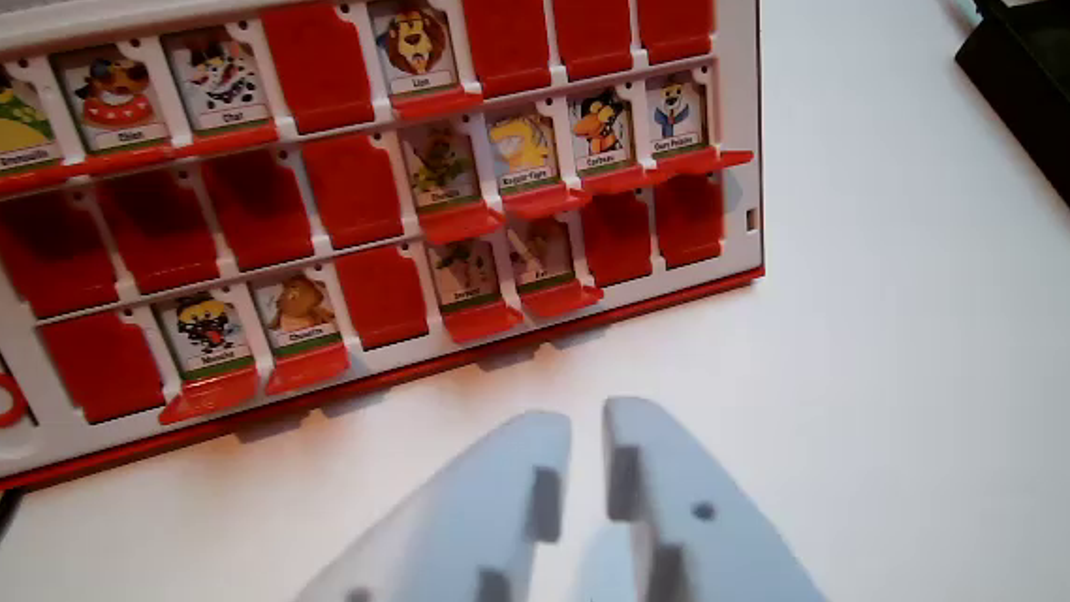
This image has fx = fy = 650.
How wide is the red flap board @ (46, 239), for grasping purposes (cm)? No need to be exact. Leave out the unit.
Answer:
3
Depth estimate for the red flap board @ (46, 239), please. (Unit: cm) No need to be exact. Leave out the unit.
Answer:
20
